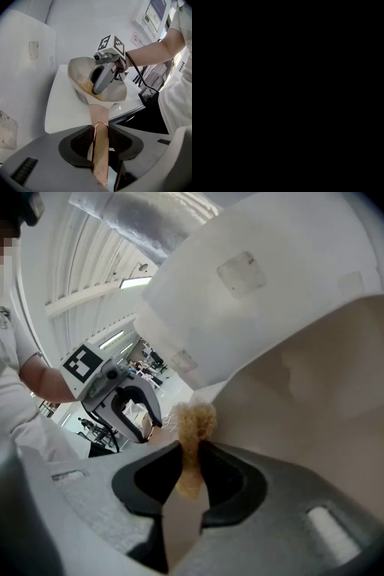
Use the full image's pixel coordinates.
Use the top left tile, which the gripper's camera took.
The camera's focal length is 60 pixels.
the depth at the scrubber at (86, 86) (mm)? Tell me briefly.
Answer: It's about 142 mm away.
What depth does the camera see the spot at pixel (129, 60) at (mm)? Tell me briefly.
Answer: About 175 mm from the camera.
Under 200 mm from the camera, the spot at pixel (114, 128)? Answer yes or no.
Answer: yes
